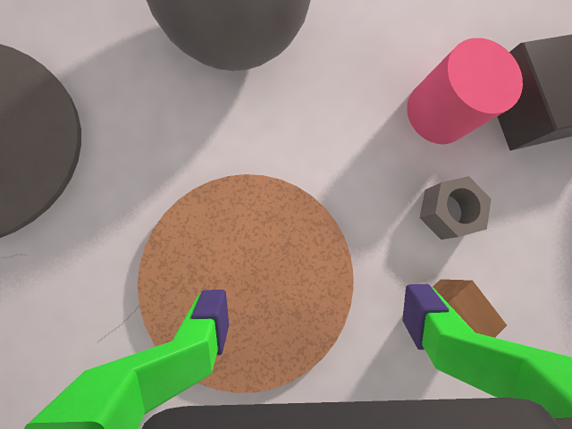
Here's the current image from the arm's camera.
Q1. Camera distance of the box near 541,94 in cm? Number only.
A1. 15.3

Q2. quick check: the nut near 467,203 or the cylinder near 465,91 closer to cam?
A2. cylinder

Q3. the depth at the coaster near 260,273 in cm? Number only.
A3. 14.3

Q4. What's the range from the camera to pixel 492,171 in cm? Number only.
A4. 17.3

